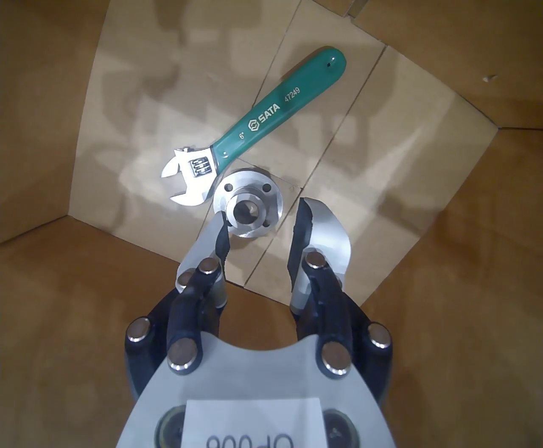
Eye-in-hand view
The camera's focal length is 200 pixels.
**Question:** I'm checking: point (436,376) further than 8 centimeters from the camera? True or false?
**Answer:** true

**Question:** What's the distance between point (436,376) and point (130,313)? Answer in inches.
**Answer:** ~8.0 inches

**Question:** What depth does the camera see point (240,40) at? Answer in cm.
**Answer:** ~12.9 centimeters

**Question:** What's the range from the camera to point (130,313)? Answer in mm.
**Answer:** ~133 millimeters

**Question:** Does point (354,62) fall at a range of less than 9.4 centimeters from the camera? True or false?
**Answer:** false

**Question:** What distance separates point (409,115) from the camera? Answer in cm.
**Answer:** ~14.2 centimeters

